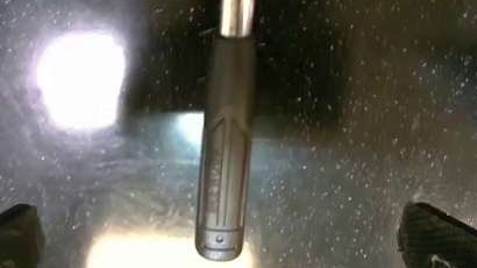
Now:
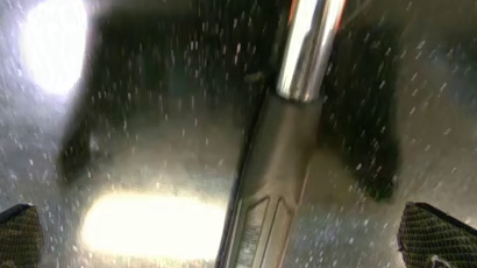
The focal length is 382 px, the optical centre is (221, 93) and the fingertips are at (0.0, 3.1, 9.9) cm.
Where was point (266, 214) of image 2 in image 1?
[224, 135]
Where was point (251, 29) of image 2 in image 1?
out of view
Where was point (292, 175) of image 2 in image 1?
[241, 101]
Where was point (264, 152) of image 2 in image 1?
[216, 81]
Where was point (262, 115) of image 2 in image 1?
[212, 56]
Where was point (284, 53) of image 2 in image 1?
[221, 4]
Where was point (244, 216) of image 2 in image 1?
[209, 140]
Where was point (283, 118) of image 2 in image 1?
[225, 52]
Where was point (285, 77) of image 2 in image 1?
[224, 21]
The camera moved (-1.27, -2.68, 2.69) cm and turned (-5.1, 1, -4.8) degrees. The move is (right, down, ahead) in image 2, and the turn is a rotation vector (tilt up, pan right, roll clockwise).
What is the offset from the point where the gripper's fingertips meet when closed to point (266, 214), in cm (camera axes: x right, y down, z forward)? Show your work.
Match in image 1: (224, 135)
Lens distortion: small
Corrected for the turn = (224, 135) rotated by (5.1, -1, 4.8) degrees = (215, 101)
Shift in y = 101 - 214 = -113 px
Pixels from centre = 101 - 93 = 8 px
Depth = (focal length * move down - pixels from centre * move ahead) / shift = (382 * (-2.68) - 8 * 2.69) / (-113) = (-1023.76 - 21.52) / (-113) = -1045.28 / (-113) = 9.3 cm
Right of the camera = (x - centre x) * depth / focal length = (266 - 221) * 9.3 / 382 = 1.1 cm
Down from the camera = (y - centre y) * depth / focal length = (214 - 93) * 9.3 / 382 = 2.9 cm
From the fingertips = (right, down, depth) - fingertips = (1.1, 2.9, 9.3) - (0.0, 3.1, 9.9) = (1.1, -0.2, -0.6) cm
Is that point where the fingertips would close? yes
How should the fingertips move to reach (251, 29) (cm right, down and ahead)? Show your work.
Match in image 1: out of view, so can't triangulate
Depth ≈ 8.8 cm
Right of the camera = (x - centre x) * depth / focal length = (251 - 221) * 8.8 / 382 = 0.7 cm
Down from the camera = (y - centre y) * depth / focal length = (29 - 93) * 8.8 / 382 = -1.5 cm
From the fingertips = (right, down, depth) - fingertips = (0.7, -1.5, 8.8) - (0.0, 3.1, 9.9) = (0.7, -4.6, -1.1) cm
Is that point where the fingertips would close? no
